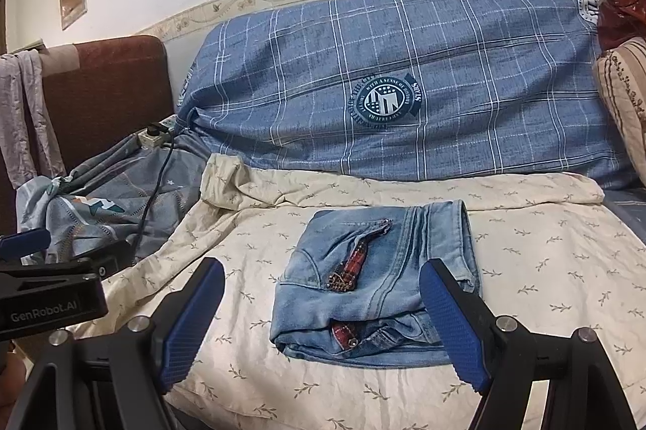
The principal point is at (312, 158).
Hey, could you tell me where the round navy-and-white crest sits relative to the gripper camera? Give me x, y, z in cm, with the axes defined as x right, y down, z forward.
(12.3, -15.4, 62.0)

